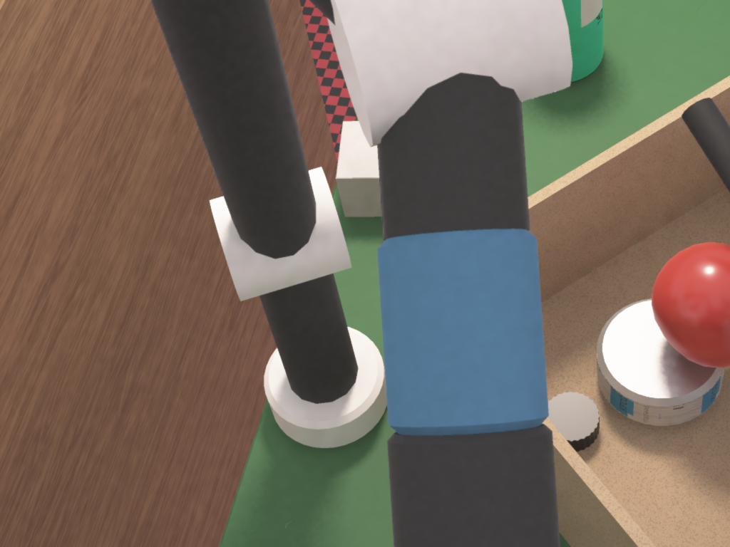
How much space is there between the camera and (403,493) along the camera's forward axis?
48.6cm

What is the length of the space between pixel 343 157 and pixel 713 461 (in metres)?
0.348

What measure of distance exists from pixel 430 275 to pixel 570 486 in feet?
1.473

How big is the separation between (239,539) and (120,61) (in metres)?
0.509

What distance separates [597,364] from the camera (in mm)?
1012

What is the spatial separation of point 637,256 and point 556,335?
0.089 metres

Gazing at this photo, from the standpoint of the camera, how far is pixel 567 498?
3.013ft

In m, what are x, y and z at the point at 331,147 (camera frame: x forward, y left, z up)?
(2.022, 0.045, 0.169)

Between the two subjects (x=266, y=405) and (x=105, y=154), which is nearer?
(x=266, y=405)

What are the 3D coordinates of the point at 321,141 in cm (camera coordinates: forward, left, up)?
(196.9, 5.7, 17.3)

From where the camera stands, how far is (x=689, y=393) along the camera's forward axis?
0.981 m

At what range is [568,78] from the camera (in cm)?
49.7

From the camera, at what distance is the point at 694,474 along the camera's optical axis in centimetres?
98.6

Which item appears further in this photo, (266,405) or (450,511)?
(266,405)

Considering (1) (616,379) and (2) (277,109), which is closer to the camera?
(2) (277,109)

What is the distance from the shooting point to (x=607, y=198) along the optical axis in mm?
1027

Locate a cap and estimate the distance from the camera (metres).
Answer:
(574, 419), 1.003 metres

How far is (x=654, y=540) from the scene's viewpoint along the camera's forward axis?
3.163 ft
